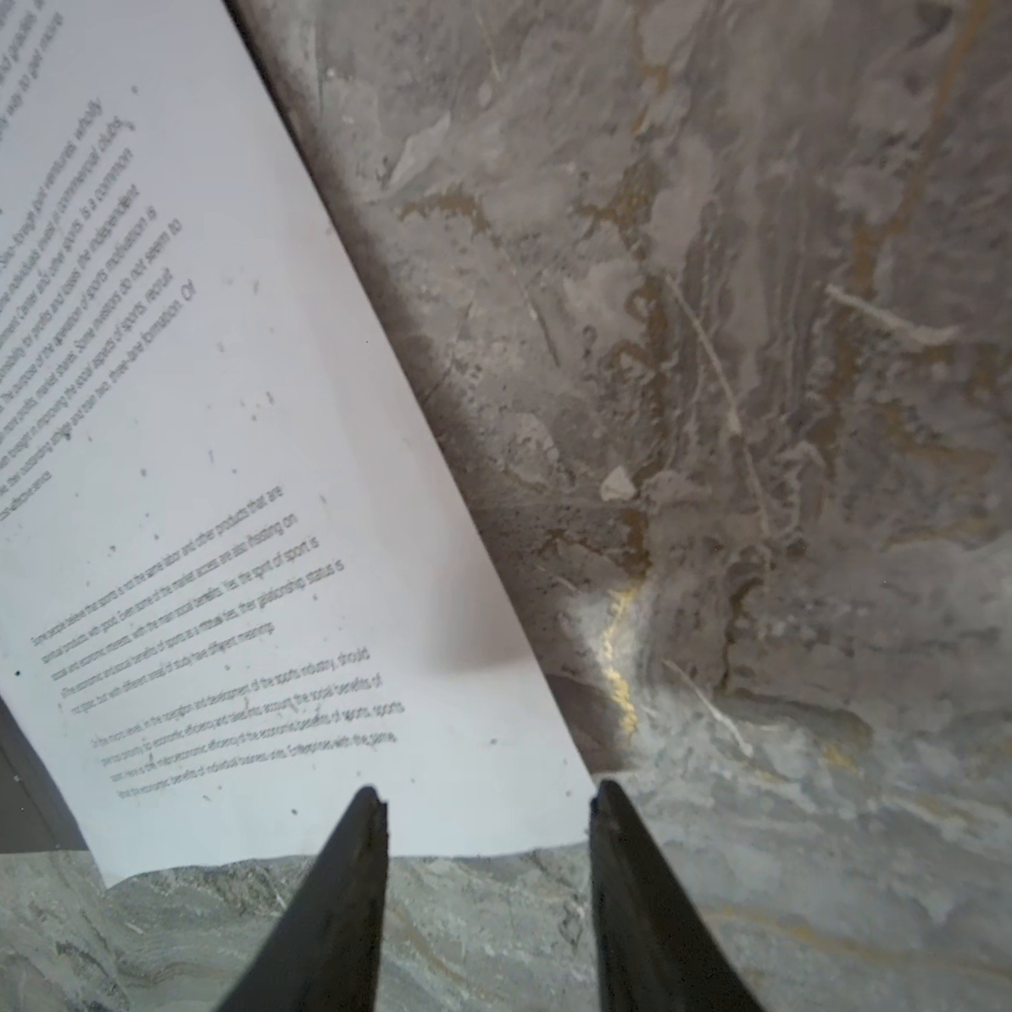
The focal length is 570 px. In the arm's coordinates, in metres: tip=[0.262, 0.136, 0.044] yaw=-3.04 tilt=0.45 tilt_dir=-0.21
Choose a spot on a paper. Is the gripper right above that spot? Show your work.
Paper: at (13, 197)
Where the gripper would land: (539, 697)
Gap right in the picture ≈ -0.131 m
Gap up in the picture ≈ 0.097 m
Picture right, in the arm's axes = (cos(yaw), sin(yaw)) = (cos(-3.04), sin(-3.04)) = (-0.995, -0.101)
Picture up, in the arm's axes = (-sin(yaw), cos(yaw)) = (0.101, -0.995)
Move = gap right × picture right + gap up × picture up = -0.131 × (-0.995, -0.101) + 0.097 × (0.101, -0.995) = (0.140, -0.083) m
Target = tip + move = (0.262, 0.136) + (0.140, -0.083) = (0.402, 0.053) m
Distance to move = √(0.140² + (-0.083)²) = 0.163 m
Lined up (within 0.02 m)? 0.163 ≥ 0.02, so no
